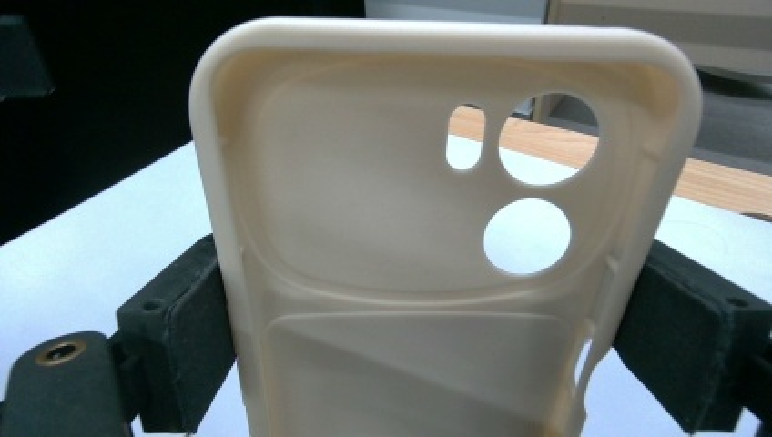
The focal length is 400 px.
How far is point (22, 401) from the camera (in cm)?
5.2
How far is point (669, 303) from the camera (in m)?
0.073
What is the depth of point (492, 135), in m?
0.071
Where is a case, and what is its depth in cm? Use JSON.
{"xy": [383, 274], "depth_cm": 8.2}
